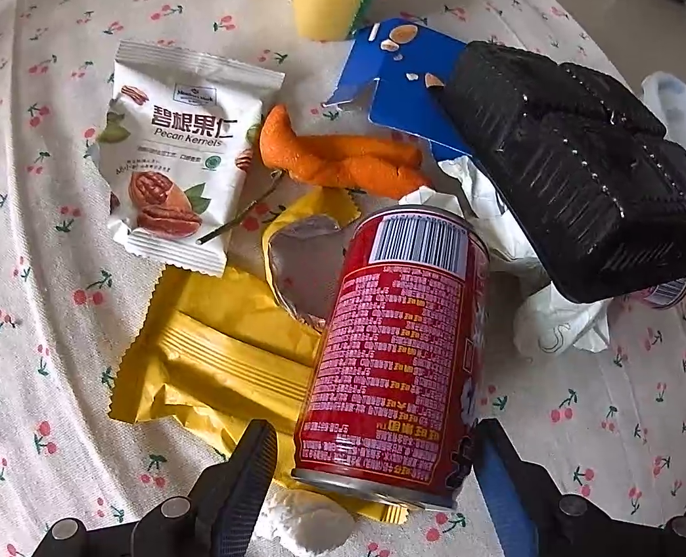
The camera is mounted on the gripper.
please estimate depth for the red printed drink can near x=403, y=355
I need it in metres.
0.093 metres
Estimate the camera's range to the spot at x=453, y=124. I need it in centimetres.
15.4 centimetres
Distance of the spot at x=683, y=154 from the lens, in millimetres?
120 millimetres
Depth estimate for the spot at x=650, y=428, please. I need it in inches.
6.5 inches
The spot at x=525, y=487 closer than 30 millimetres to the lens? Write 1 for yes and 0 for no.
0
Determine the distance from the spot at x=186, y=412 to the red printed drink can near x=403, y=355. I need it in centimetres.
8.6 centimetres
